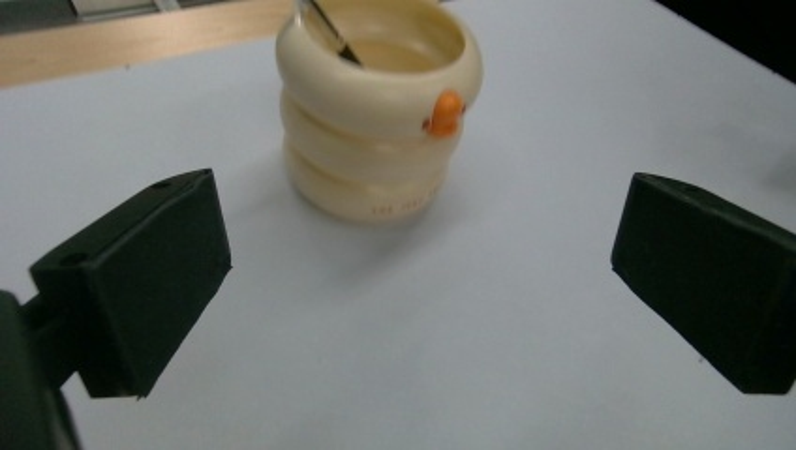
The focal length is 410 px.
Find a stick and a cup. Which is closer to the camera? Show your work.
Stick: pixel (329, 29), depth ≈ 21.8 cm
Cup: pixel (378, 104), depth ≈ 17.2 cm
Comparison: 17.2 < 21.8
Answer: cup
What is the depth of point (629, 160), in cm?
32.6
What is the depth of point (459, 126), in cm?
20.6
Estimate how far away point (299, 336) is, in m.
0.200
